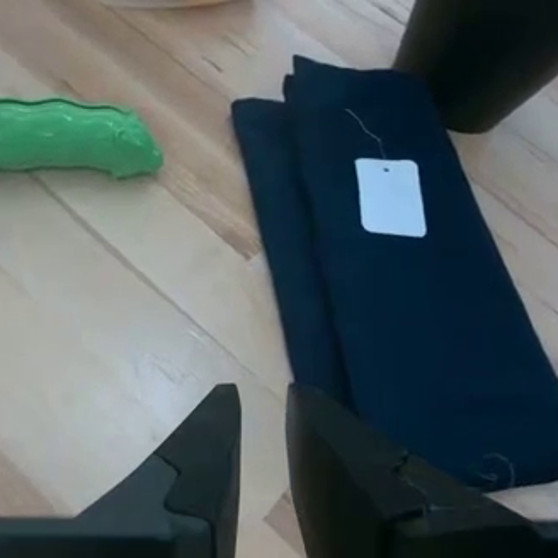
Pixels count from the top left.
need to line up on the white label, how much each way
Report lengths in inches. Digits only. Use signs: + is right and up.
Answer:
3.4, 0.7
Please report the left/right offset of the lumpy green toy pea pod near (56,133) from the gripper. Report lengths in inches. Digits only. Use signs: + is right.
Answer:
-3.2
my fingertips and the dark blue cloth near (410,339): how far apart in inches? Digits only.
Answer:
6.7
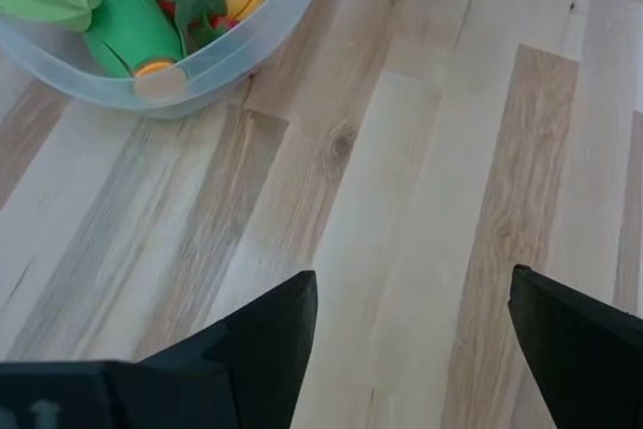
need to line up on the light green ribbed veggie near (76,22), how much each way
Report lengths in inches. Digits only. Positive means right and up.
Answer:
-6.1, 3.2
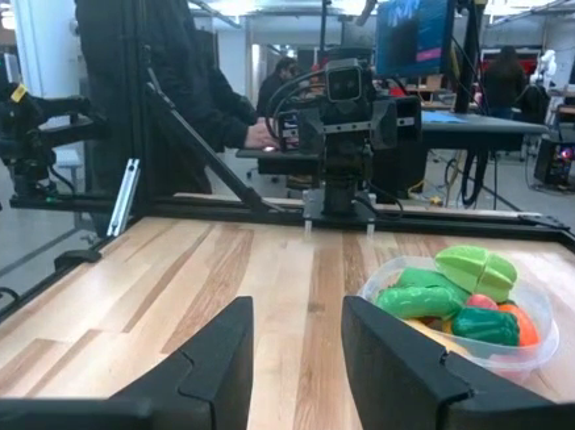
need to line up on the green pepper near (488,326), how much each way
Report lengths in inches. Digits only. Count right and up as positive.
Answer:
7.3, -5.6
